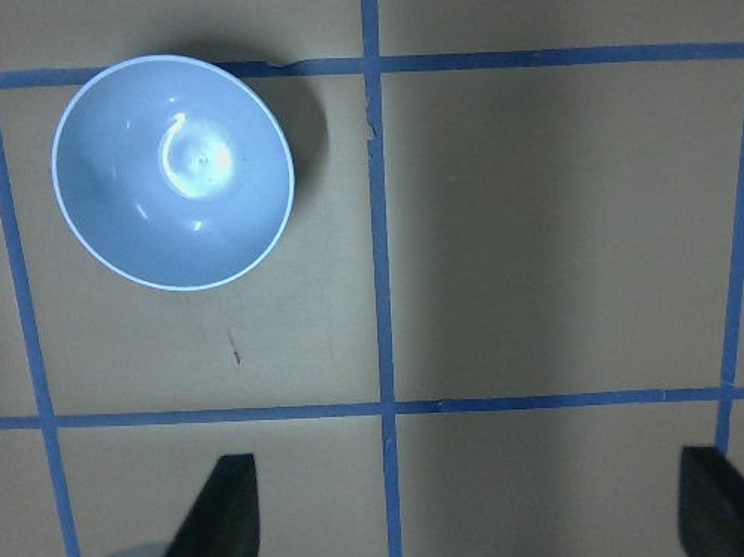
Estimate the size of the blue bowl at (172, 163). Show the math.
Physical size ≈ 13.5 cm
Opposite edges: (73, 98), (271, 247)
Apparent size = √((271 − 73)² + (247 − 98)²) = 248 px
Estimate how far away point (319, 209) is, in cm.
45.5
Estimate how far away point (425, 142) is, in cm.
44.2
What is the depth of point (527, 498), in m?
0.51
